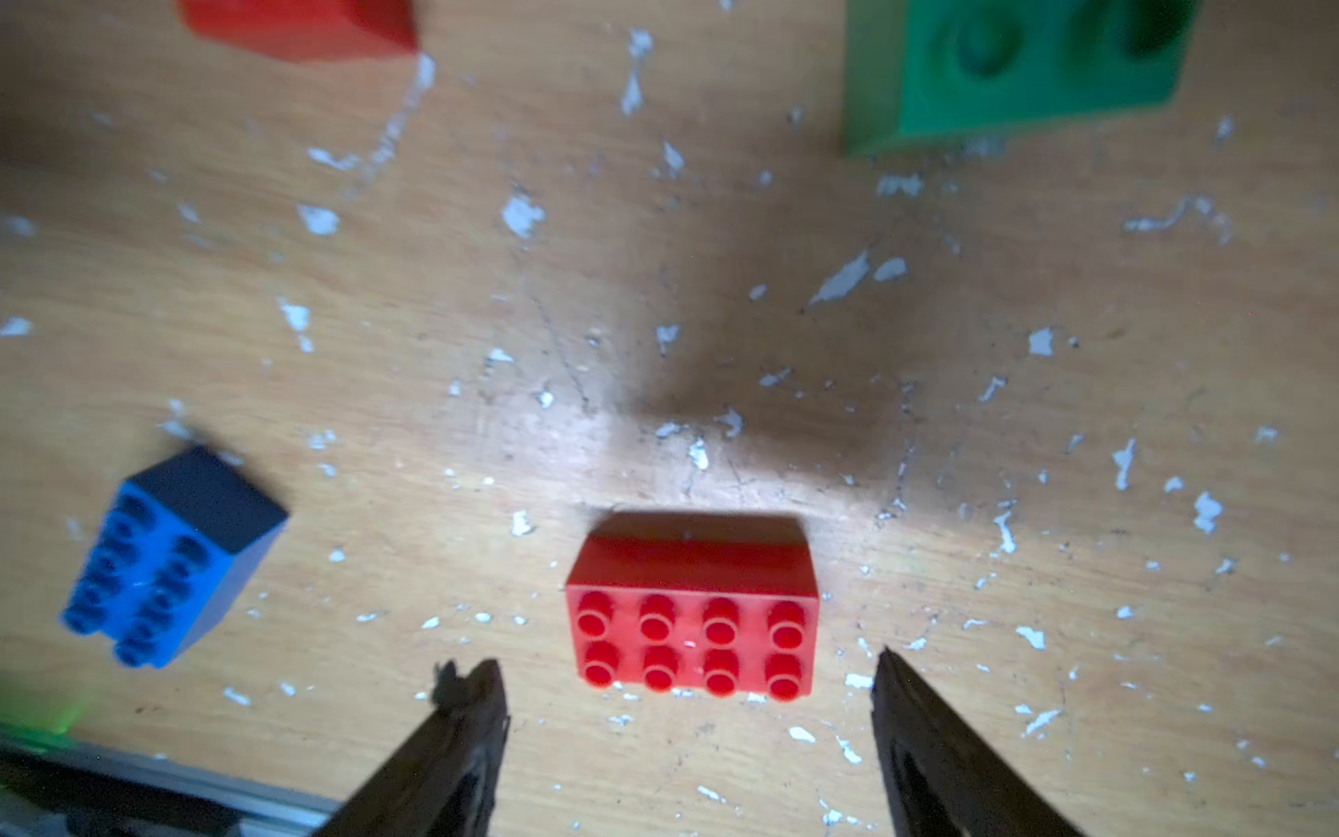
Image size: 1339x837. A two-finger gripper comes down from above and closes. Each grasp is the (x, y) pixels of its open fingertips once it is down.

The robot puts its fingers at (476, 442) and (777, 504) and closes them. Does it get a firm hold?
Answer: No

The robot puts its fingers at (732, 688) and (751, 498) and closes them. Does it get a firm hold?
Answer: Yes

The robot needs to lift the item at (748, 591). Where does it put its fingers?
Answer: [[560, 554], [838, 621]]

